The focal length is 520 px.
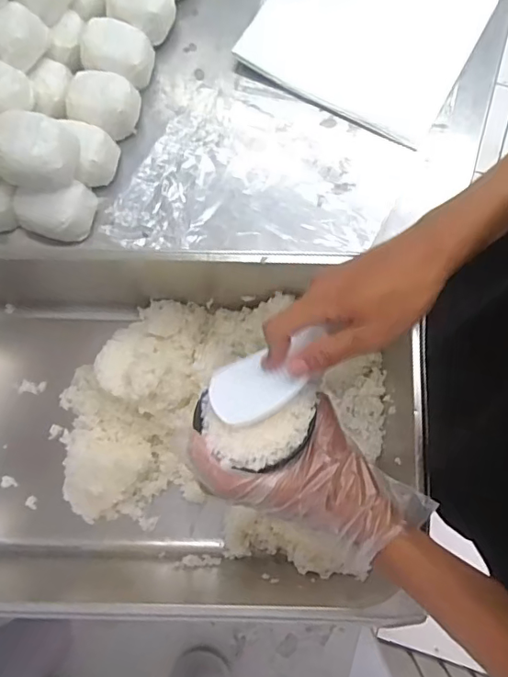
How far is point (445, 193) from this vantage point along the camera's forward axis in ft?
2.083

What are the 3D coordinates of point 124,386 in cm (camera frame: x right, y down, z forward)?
(-13.3, 4.9, 55.2)

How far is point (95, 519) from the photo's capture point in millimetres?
583

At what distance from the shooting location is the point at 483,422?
0.467 m

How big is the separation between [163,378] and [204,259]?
5.08 inches

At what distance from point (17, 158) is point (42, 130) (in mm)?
42

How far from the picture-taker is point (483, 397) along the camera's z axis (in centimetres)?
47.0

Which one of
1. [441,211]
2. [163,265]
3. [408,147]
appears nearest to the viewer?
[441,211]

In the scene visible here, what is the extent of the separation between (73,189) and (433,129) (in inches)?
17.75

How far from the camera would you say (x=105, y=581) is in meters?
0.544

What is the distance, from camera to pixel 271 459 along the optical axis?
1.209 ft

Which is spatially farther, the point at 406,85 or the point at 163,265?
the point at 406,85

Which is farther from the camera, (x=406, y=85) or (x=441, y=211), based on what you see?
(x=406, y=85)

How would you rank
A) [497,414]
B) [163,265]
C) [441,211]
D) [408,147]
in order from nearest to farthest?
1. [441,211]
2. [497,414]
3. [163,265]
4. [408,147]

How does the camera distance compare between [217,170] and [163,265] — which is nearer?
[163,265]

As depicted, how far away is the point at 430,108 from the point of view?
0.662m

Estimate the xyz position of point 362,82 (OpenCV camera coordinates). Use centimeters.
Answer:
(13.9, -32.9, 66.3)

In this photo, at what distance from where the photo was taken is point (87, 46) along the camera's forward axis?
0.660 metres

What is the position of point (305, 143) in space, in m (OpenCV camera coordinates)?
(0.067, -0.250, 0.669)

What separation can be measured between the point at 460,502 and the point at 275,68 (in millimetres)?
570

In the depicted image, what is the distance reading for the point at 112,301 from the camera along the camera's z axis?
2.050ft

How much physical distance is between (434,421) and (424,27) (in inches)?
20.74

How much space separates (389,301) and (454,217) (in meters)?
0.071
